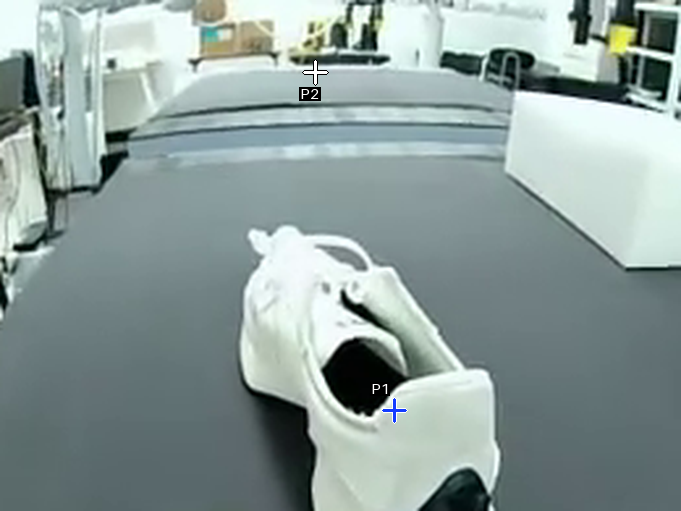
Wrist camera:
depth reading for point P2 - 239.0 cm
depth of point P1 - 20.5 cm
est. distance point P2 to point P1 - 236.3 cm
